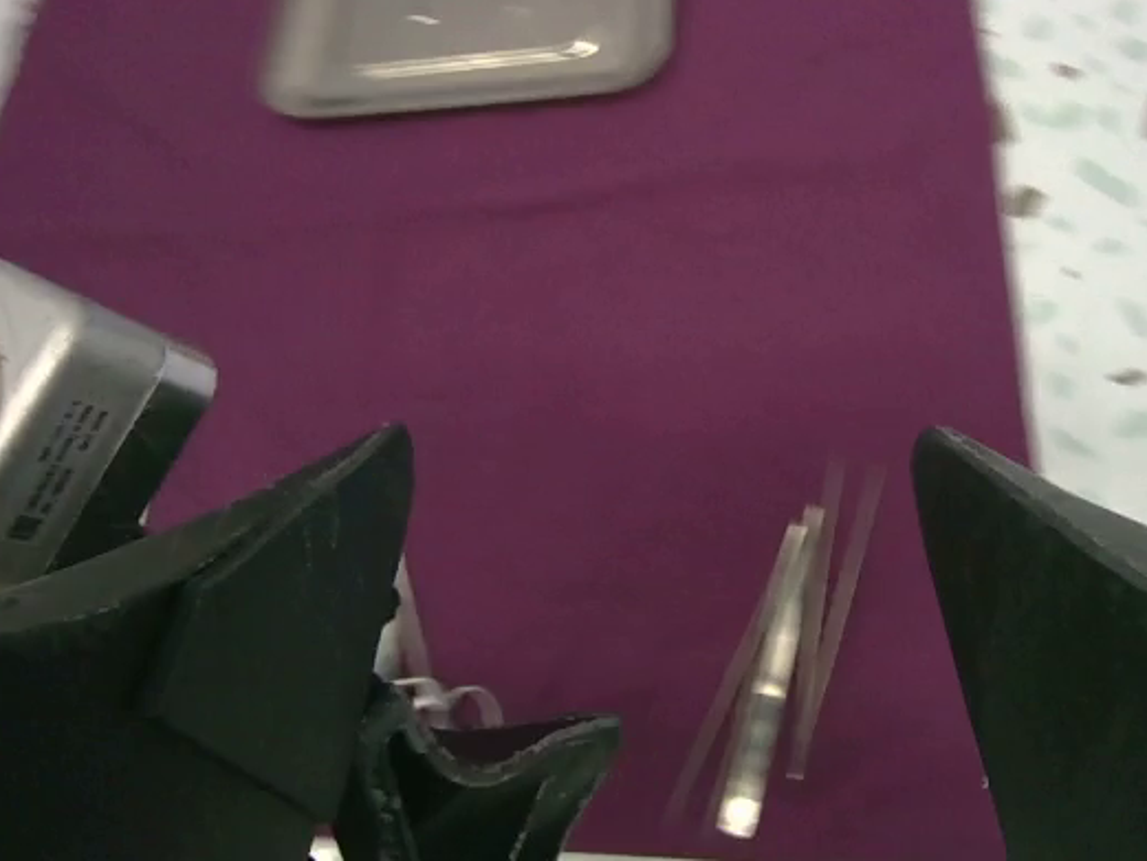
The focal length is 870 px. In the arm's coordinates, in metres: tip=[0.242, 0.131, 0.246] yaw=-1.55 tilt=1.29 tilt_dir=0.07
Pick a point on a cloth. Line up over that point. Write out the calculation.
Cloth: at (626, 309)
Spot straight below the gripper: (755, 610)
Gap right in the picture: about -0.057 m
Gap up in the picture: about 0.142 m
Picture right, in the arm's axes = (cos(yaw), sin(yaw)) = (cos(-1.55), sin(-1.55)) = (0.021, -1.000)
Picture up, in the arm's axes = (-sin(yaw), cos(yaw)) = (1.000, 0.021)
Move = gap right * picture right + gap up * picture up = -0.057 * (0.021, -1.000) + 0.142 * (1.000, 0.021) = (0.141, 0.060) m
Target = tip + move = (0.242, 0.131) + (0.141, 0.060) = (0.383, 0.191) m
Distance to move = sqrt(0.141^2 + 0.060^2) = 0.153 m
Lined up before moving (within 0.02 m)? 0.153 >= 0.02, so no
